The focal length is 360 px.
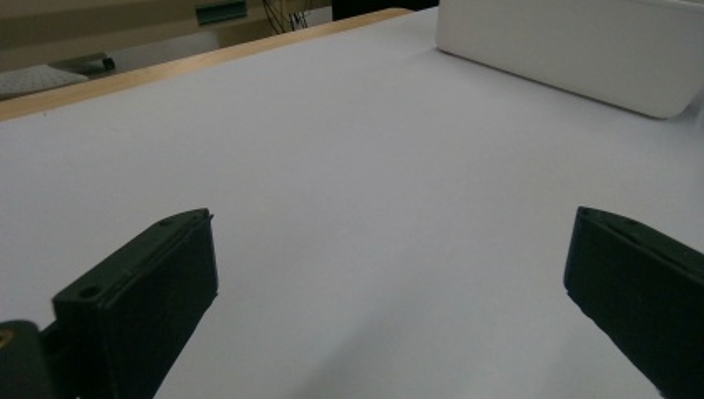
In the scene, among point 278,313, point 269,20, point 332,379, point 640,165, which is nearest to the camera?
point 332,379

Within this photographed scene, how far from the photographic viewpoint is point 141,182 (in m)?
0.238

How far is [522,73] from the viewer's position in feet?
1.278

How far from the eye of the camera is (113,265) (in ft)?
0.216

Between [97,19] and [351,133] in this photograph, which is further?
[97,19]

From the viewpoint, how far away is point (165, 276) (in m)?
0.071

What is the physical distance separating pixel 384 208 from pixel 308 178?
0.058 m

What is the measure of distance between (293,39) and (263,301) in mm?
422

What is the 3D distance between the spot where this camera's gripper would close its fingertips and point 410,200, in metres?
0.125

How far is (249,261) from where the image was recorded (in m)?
0.192

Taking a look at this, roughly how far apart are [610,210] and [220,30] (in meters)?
2.209

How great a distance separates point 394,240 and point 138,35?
140.9 centimetres

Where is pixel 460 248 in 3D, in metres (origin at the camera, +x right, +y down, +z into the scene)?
(0.062, 0.028, 0.205)

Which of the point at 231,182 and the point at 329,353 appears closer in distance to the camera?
the point at 329,353

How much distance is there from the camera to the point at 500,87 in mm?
376

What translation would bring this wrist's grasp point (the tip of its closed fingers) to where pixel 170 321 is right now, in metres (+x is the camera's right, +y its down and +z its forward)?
(-0.047, 0.017, -0.040)

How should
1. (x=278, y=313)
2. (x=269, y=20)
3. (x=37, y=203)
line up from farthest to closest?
1. (x=269, y=20)
2. (x=37, y=203)
3. (x=278, y=313)

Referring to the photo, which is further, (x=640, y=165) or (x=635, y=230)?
(x=640, y=165)

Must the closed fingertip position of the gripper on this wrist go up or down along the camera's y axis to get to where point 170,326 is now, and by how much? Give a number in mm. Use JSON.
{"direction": "down", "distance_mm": 19}

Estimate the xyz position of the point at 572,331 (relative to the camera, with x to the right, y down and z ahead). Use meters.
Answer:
(0.103, 0.062, 0.168)

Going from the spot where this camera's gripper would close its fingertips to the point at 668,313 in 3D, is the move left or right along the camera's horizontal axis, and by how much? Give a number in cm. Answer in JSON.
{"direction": "right", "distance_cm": 4.9}

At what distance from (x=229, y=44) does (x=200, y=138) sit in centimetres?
185.7

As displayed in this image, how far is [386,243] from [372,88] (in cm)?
20.6

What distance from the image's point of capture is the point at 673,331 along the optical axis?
0.065 m

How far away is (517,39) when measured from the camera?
0.376 meters

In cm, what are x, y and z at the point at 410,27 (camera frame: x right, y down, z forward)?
(8.5, -24.9, 51.9)

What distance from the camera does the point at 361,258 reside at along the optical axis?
0.646ft
